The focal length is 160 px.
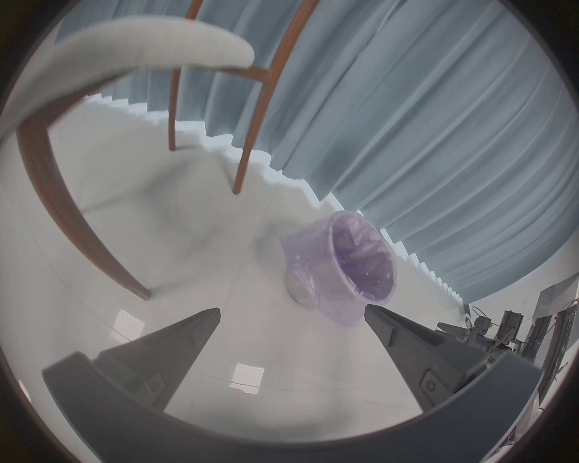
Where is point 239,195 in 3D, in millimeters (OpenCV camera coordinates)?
(-182, -133, 542)

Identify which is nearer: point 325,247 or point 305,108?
point 325,247

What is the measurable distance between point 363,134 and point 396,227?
1.914ft

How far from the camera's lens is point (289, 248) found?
358mm

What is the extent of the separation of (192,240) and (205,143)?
47.6 cm

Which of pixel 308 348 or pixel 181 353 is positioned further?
pixel 308 348

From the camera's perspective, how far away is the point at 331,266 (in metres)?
0.27

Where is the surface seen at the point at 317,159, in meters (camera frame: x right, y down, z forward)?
(0.121, -0.311, 0.621)

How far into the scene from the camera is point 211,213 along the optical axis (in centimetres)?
45.9

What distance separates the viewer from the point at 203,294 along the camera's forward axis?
0.34 m

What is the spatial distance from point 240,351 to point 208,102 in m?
0.92

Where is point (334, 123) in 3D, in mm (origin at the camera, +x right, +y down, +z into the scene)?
(159, -380, 462)

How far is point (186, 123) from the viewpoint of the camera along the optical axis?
0.59 meters

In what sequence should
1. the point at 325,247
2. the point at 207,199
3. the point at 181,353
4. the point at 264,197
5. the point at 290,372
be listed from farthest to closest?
the point at 264,197 > the point at 207,199 > the point at 290,372 > the point at 325,247 > the point at 181,353

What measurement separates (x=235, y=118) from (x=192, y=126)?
26.2 centimetres

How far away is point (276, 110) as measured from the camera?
0.51m

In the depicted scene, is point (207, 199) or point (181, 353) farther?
point (207, 199)

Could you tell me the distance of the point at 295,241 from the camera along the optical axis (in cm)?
35.4

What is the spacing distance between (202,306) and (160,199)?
349 mm

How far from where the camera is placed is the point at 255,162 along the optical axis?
668 mm

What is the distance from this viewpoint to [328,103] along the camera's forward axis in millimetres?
399

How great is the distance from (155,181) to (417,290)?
1495 mm

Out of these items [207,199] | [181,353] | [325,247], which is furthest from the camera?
[207,199]
